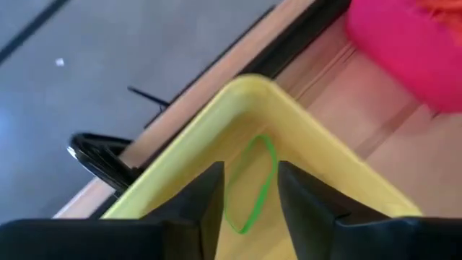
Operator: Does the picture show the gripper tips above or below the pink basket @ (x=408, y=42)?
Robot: Below
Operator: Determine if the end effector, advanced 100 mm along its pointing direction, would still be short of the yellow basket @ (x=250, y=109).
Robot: Nope
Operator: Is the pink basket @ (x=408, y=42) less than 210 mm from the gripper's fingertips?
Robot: Yep
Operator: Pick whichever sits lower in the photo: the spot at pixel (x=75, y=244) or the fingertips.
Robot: The spot at pixel (x=75, y=244)
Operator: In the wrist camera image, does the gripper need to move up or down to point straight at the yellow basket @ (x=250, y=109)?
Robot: up
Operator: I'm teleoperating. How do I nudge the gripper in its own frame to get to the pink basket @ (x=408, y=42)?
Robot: 100 mm right, then 58 mm up, then 59 mm forward
